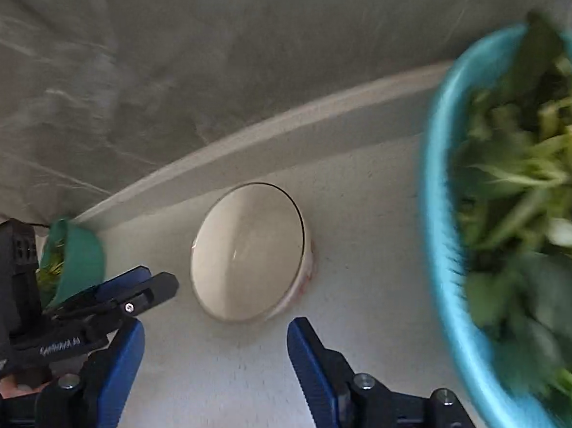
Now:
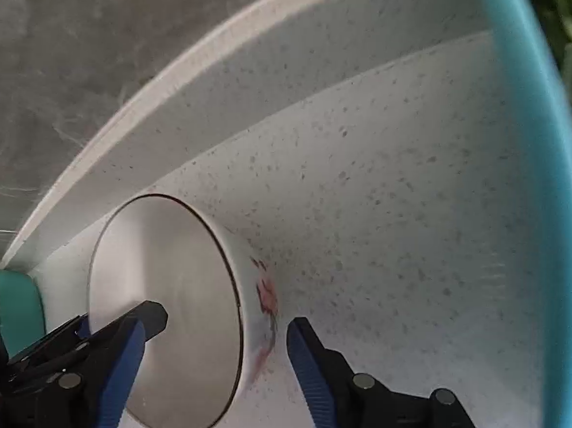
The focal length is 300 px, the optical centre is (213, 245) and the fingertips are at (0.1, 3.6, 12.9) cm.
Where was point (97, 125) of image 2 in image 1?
[226, 134]
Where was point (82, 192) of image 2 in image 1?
[195, 175]
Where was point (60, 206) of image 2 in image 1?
[172, 180]
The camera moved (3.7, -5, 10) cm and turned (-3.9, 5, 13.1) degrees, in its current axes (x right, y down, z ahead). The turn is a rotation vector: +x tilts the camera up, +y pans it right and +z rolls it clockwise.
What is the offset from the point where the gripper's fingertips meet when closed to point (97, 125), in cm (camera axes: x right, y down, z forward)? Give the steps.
Same point in image 1: (226, 134)
Lens distortion: too large to triangulate
Estimated depth ~ 15.7 cm
Right of the camera ~ -6.8 cm
Down from the camera ~ -7.0 cm
Offset = (right, down, depth) - fingertips = (-6.8, -7.0, 15.7) - (0.1, 3.6, 12.9) = (-6.9, -10.6, 2.8) cm
Would the fingertips close on that exact spot? no
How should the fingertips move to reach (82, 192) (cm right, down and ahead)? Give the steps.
Same point in image 1: (195, 175)
Lens distortion: too large to triangulate
Estimated depth ~ 21.8 cm
Right of the camera ~ -10.3 cm
Down from the camera ~ -4.1 cm
Offset = (right, down, depth) - fingertips = (-10.3, -4.1, 21.8) - (0.1, 3.6, 12.9) = (-10.4, -7.7, 8.9) cm
Would the fingertips close on that exact spot? no
